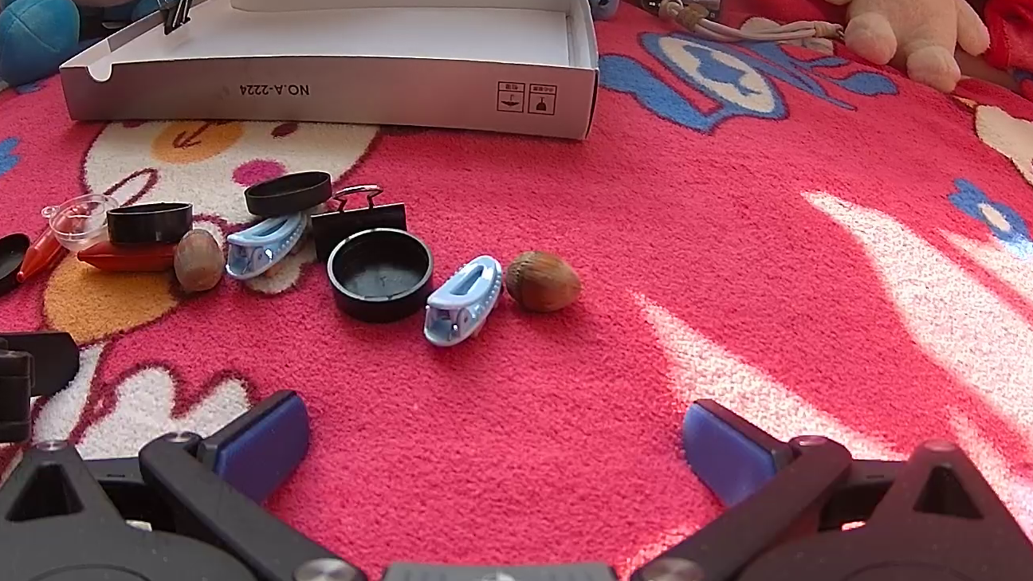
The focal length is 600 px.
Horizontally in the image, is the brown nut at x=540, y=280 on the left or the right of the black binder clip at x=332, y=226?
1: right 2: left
1

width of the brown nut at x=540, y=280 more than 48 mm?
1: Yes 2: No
2

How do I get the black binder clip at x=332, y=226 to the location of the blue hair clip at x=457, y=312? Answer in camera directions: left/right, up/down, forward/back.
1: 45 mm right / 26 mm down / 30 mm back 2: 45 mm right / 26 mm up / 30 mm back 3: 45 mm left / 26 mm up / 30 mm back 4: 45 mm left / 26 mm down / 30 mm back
1

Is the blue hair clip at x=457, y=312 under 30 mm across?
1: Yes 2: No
1

